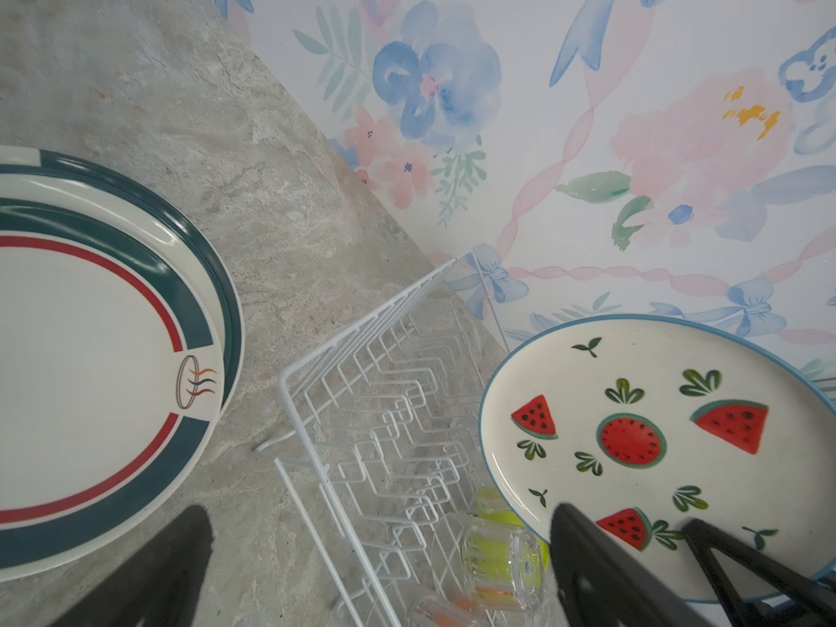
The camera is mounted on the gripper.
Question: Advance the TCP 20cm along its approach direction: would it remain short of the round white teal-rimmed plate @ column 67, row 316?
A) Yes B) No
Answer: B) No

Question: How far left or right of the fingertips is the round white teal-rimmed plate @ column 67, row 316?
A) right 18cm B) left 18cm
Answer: B) left 18cm

